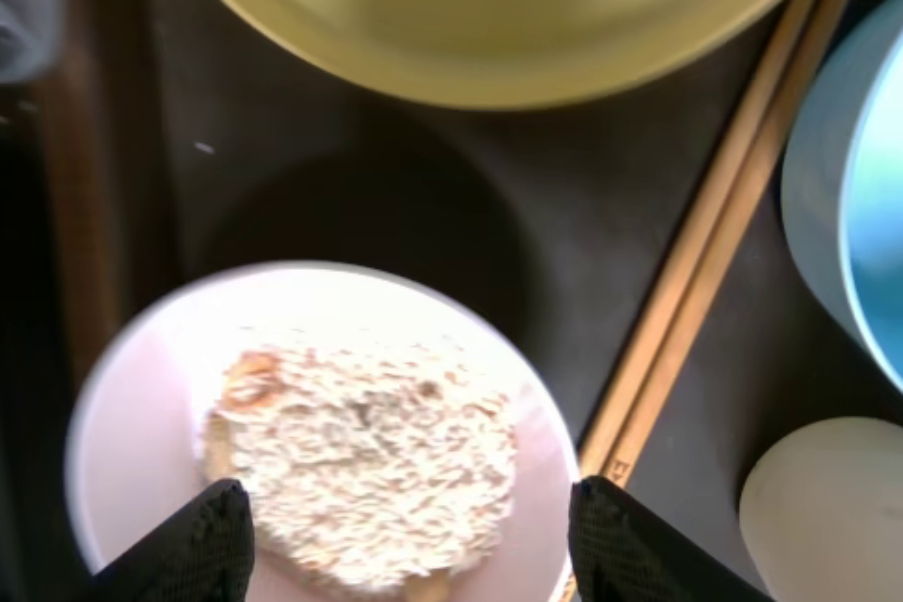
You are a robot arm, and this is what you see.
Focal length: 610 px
Work out how far the gripper fingertips are from the light-blue bowl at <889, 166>.
a. 154 millimetres
b. 97 millimetres

a.

Work out how far the gripper fingertips are from the chopstick at <736, 177>.
a. 72 millimetres
b. 419 millimetres
c. 233 millimetres
d. 130 millimetres

d.

